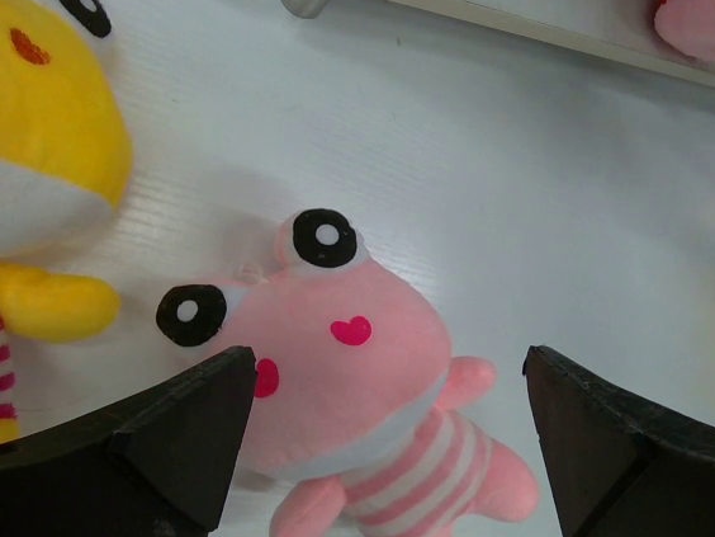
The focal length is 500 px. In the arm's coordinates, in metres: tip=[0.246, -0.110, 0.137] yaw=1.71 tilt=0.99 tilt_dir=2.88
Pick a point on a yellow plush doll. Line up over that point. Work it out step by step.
Yellow plush doll: at (51, 142)
Going straight down, the gripper lands at: (327, 342)
Error right in the picture ≈ -0.089 m
Error up in the picture ≈ 0.068 m
Picture right, in the arm's axes = (cos(yaw), sin(yaw)) = (cos(1.71), sin(1.71)) = (-0.139, 0.990)
Picture up, in the arm's axes = (-sin(yaw), cos(yaw)) = (-0.990, -0.139)
Move = error right · picture right + error up · picture up = -0.089 · (-0.139, 0.990) + 0.068 · (-0.990, -0.139) = (-0.055, -0.098) m
Goal = tip + move = (0.246, -0.110) + (-0.055, -0.098) = (0.191, -0.208) m
Length of the move = √((-0.055)² + (-0.098)²) = 0.112 m
Lined up to begin with (within 0.02 m)? 0.112 ≥ 0.02, so no
